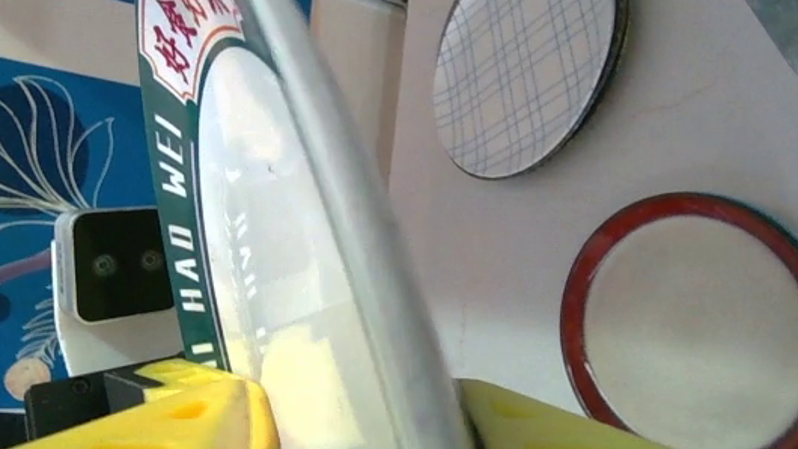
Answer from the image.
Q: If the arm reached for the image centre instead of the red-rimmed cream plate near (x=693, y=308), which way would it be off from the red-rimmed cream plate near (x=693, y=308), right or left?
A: left
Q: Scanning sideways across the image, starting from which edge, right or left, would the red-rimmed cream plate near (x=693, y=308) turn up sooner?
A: right
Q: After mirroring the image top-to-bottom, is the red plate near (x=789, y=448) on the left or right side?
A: right
